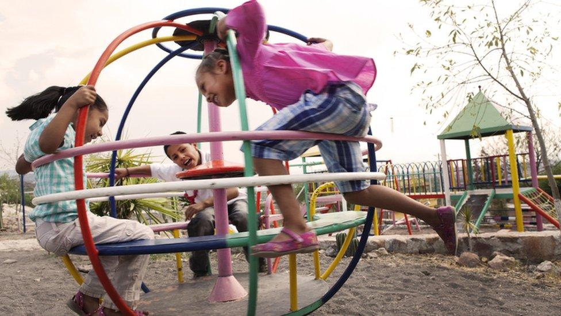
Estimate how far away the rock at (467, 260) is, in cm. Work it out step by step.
Opposite edges: (457, 257), (480, 261)
Real size ≈ 21.3 cm
Size in pixels = √((480 − 457)² + (261 − 257)²) = 23 px
Focal length ≈ 510 px
Depth = focal length × real size ÷ size in pixels = 510 × 21.3 ÷ 23 = 472.3 cm
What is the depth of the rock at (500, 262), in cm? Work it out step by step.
Opposite edges: (487, 262), (517, 262)
Real size ≈ 26.2 cm
Size in pixels = 517 − 487 = 30 px
Depth = focal length × real size ÷ size in pixels = 510 × 26.2 ÷ 30 = 445.4 cm
